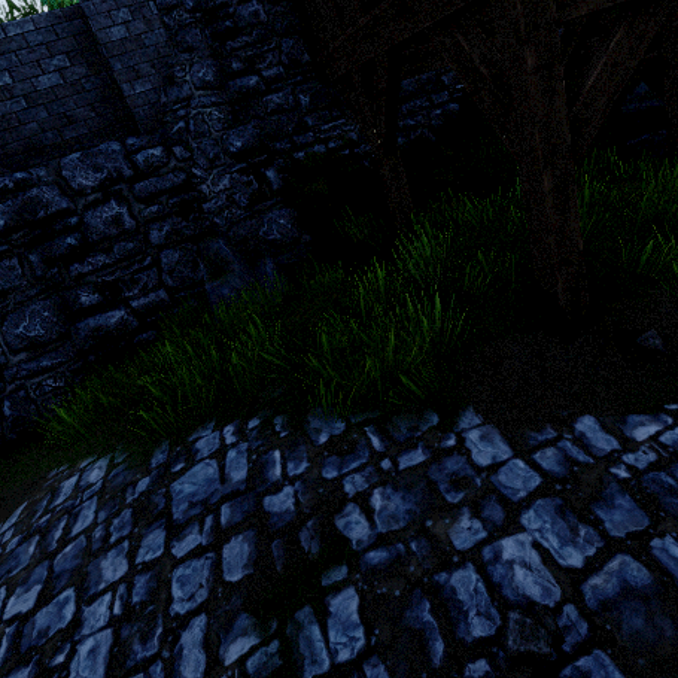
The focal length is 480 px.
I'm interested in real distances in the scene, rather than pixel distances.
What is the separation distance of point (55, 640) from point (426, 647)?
7.99 feet

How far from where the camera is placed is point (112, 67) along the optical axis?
25.0 ft

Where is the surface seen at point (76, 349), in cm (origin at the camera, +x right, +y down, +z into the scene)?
(-421, 16, 812)

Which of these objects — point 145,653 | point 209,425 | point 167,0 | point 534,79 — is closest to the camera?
point 145,653

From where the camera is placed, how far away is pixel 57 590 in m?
3.60

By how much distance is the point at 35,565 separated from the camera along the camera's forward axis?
397 cm

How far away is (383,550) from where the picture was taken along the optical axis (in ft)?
9.35

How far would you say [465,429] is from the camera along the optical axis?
336 centimetres

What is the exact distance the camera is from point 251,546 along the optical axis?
3214 millimetres

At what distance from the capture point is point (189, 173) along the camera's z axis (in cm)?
804

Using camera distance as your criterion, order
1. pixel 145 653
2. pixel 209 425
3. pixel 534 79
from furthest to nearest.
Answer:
pixel 209 425, pixel 534 79, pixel 145 653

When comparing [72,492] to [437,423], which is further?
[72,492]

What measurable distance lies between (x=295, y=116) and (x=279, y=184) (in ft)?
4.06

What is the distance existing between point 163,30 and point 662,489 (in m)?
8.83

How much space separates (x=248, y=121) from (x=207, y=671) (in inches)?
313

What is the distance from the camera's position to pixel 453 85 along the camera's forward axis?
9058 mm

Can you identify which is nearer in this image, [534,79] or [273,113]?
[534,79]

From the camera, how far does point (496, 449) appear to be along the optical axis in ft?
10.4

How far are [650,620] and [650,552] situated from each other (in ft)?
1.13

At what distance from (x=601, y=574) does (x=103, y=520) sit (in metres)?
3.56

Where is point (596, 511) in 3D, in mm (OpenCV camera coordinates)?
(1466, 979, 2618)

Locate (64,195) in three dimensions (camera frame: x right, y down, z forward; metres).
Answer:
(-4.22, -2.23, 7.73)

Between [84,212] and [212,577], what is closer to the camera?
[212,577]
